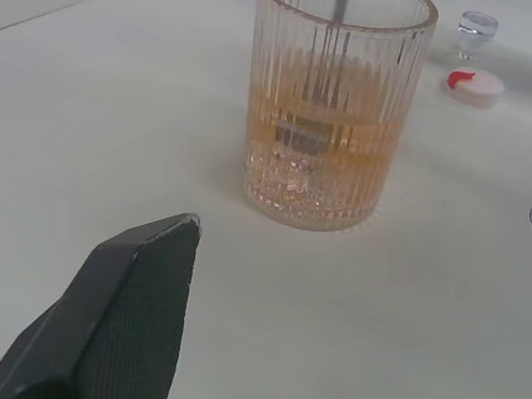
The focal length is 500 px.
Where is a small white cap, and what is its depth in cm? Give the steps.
Location: (477, 86)
Opposite edges: (448, 77), (501, 95)
Span in pixels = √((501 − 448)² + (95 − 77)²) = 56 px
Physical span ≈ 3.9 cm
Distance from the camera = focal length × physical span ÷ span in pixels = 500 × 3.9 ÷ 56 = 34.8 cm
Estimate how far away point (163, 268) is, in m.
0.082
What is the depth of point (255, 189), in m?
0.224
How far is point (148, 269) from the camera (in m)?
0.076
